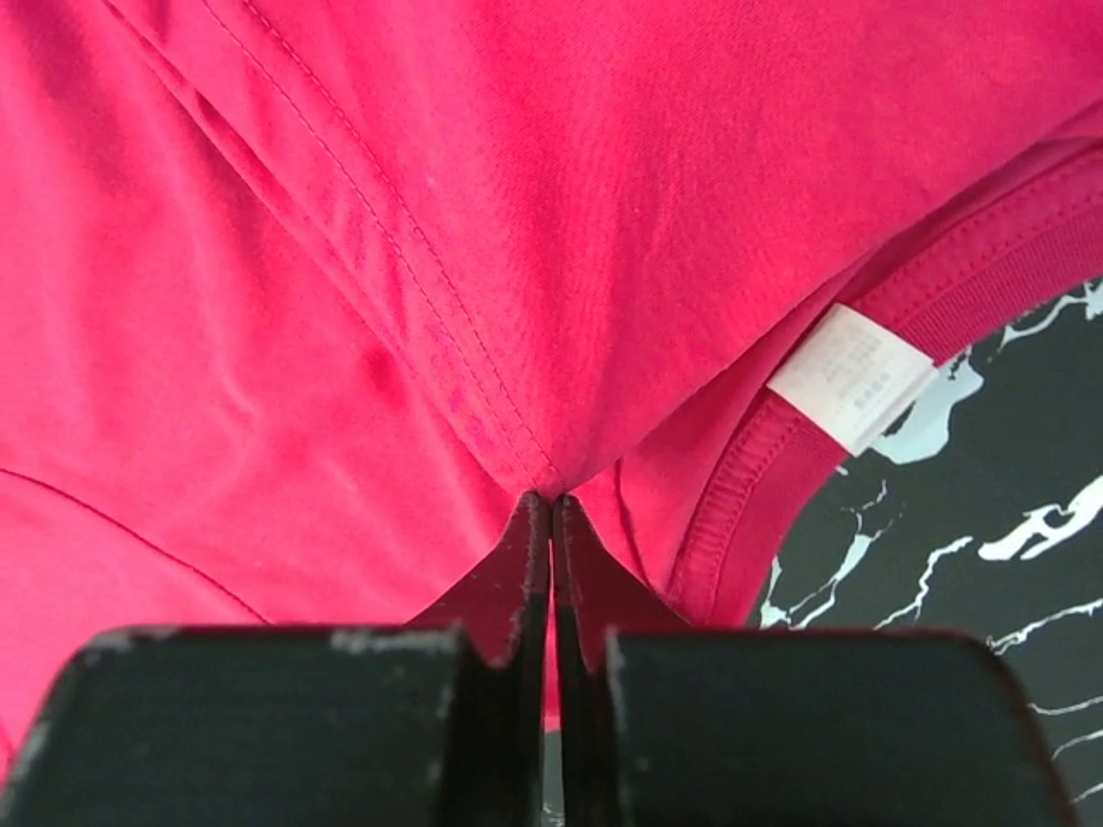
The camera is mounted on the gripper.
**If the cloth at pixel (347, 262) gets towed away from the middle of the image, which side goes last, left or right?
a. right
b. left**
a

**Is the pixel column number of the cloth at pixel (347, 262) higher than that of the image's centre column?
a. no
b. yes**
a

